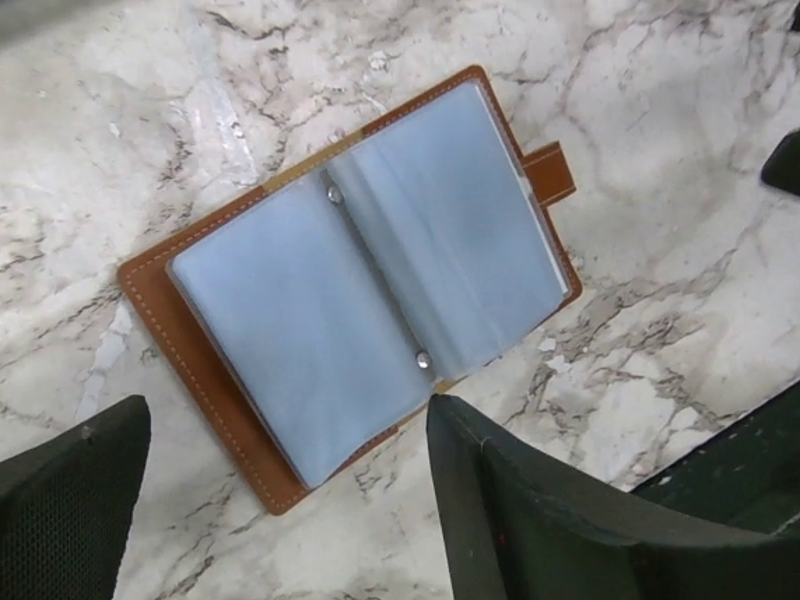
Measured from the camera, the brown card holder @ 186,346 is 20.3 cm away.
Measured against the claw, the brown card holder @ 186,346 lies left.
